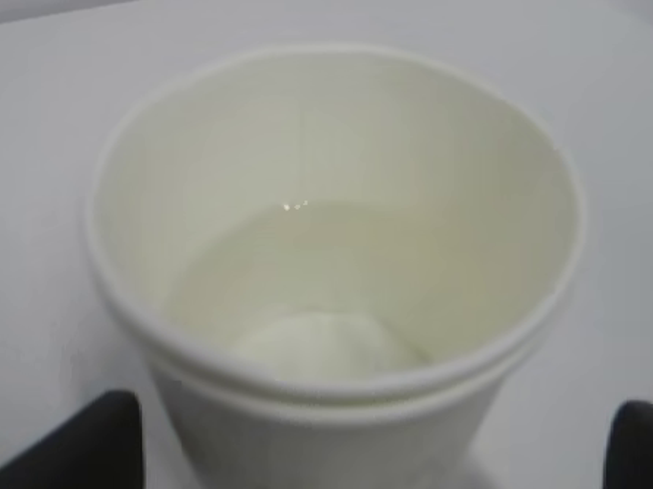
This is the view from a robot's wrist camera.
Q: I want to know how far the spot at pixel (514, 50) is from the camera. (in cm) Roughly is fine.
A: Around 31 cm.
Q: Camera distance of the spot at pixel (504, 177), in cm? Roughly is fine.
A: It's 13 cm away.
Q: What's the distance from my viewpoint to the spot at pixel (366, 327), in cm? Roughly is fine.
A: Depth: 19 cm.
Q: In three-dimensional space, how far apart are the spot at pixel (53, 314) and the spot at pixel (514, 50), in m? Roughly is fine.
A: Best guess: 0.21 m.
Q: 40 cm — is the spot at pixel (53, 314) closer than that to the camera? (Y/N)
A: Y
